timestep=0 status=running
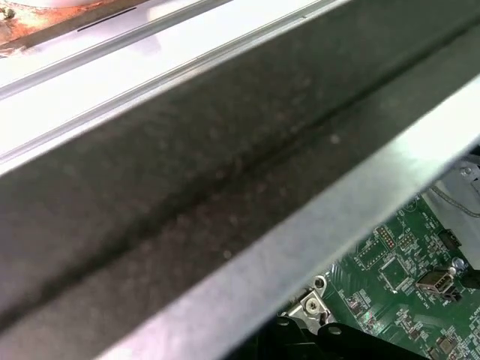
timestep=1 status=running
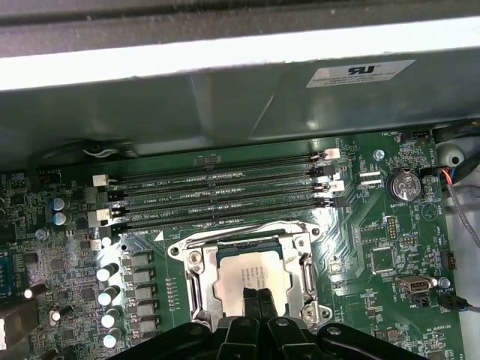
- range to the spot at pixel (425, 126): 20.8 cm.
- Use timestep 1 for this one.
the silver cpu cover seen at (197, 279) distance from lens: 18.8 cm.
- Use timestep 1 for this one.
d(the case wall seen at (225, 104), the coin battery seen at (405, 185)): 15.0 cm.
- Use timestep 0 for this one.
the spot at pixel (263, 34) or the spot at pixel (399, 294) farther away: The spot at pixel (263, 34).
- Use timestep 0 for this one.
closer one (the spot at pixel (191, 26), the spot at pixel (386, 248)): The spot at pixel (386, 248).
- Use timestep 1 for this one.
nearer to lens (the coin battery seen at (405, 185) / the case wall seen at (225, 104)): The case wall.
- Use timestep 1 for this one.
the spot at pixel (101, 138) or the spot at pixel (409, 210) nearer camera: The spot at pixel (101, 138).
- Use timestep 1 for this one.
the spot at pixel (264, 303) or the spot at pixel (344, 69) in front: The spot at pixel (344, 69).
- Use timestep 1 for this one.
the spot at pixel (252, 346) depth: 9.1 cm.
